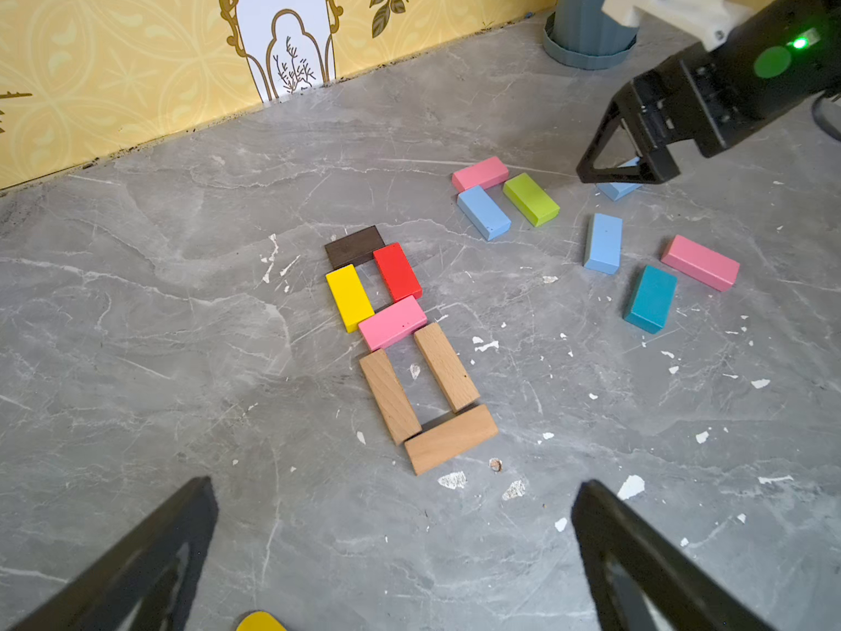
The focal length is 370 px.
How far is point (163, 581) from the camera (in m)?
0.081
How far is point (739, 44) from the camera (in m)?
0.200
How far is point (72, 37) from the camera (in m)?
0.416
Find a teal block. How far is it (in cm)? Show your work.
Location: (651, 298)
Edges: (641, 328), (659, 269)
Size in pixels = √((659 − 641)² + (328 − 269)²) = 62 px
Actual size ≈ 6.1 cm
Distance from the camera = focal length × actual size ÷ size in pixels = 370 × 6.1 ÷ 62 = 36.4 cm
